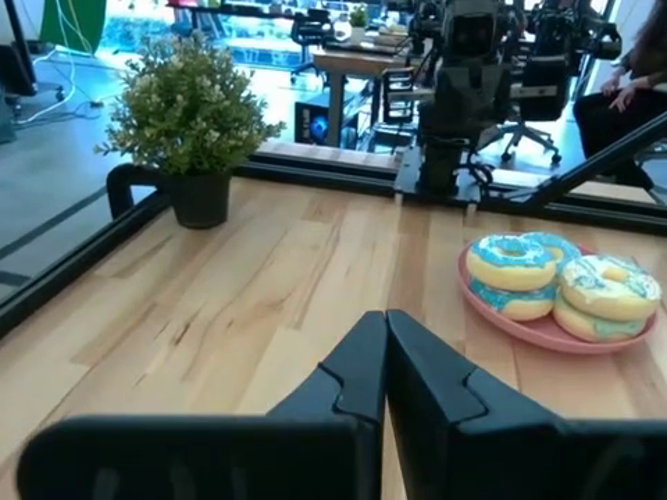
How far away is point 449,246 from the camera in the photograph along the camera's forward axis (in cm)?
58.9

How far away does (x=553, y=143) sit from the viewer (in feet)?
9.94

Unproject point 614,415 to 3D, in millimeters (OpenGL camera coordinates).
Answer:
(235, -139, -364)

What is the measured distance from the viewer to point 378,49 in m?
2.04

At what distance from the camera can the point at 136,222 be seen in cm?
58.9

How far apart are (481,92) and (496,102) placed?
18 millimetres

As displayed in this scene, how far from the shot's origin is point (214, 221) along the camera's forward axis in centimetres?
60.2

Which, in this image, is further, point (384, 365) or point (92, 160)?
point (92, 160)

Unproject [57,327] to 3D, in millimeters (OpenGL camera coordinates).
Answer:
(-259, -73, -427)

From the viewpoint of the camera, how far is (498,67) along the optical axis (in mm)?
446

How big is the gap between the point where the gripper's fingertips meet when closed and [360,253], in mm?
458

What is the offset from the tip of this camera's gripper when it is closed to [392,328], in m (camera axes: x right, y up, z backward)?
(-0.001, 0.004, 0.016)

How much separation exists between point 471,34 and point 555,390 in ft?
1.19

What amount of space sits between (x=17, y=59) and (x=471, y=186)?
14.080ft

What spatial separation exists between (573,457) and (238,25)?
468.5 centimetres

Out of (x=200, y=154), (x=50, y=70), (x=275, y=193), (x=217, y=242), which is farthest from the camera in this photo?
(x=50, y=70)

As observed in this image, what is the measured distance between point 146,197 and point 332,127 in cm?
162.1

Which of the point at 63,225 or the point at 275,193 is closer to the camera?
the point at 275,193

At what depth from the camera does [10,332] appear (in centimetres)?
41.7

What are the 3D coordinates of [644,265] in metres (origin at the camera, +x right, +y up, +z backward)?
(0.405, -0.021, -0.570)

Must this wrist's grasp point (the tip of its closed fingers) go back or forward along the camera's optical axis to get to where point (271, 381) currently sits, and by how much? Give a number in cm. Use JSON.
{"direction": "forward", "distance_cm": 27.4}

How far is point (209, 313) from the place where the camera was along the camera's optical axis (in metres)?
0.46

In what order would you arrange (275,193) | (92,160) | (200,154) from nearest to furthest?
(200,154), (275,193), (92,160)

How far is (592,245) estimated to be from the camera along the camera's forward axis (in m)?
0.61

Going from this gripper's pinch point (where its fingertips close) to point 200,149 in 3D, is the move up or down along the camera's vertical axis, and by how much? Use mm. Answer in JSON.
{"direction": "up", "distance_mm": 133}

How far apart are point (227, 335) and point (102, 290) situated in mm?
156

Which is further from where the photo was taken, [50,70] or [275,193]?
[50,70]
